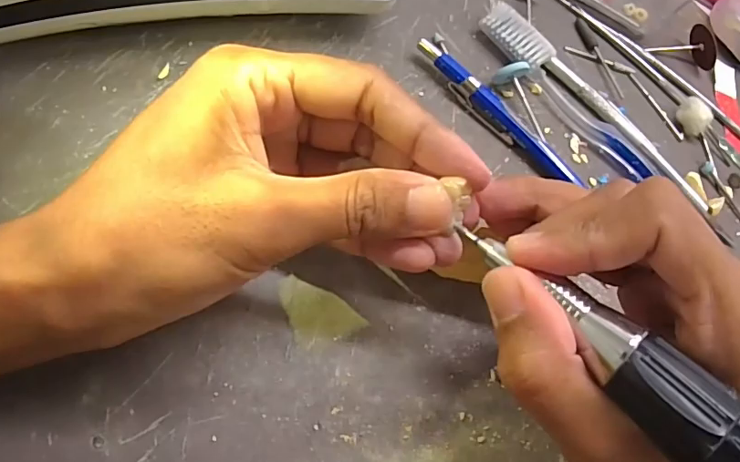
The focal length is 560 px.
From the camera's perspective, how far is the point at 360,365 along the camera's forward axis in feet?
0.637

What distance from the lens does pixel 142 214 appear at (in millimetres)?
131

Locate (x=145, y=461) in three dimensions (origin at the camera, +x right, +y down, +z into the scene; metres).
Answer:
(-0.076, 0.076, 0.167)

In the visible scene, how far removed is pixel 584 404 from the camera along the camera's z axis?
5.13 inches

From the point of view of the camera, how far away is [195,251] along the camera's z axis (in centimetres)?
13.3

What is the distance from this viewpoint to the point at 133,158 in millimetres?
137

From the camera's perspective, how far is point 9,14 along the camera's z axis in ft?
0.610

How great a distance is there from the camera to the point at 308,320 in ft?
0.645

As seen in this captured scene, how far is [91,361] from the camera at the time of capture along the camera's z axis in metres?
0.175

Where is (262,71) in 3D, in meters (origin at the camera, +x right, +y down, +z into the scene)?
(-0.030, -0.046, 0.154)

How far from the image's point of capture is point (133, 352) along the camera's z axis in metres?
0.179

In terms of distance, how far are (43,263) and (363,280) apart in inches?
4.52

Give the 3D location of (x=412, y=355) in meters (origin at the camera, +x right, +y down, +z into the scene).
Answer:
(0.016, 0.045, 0.200)
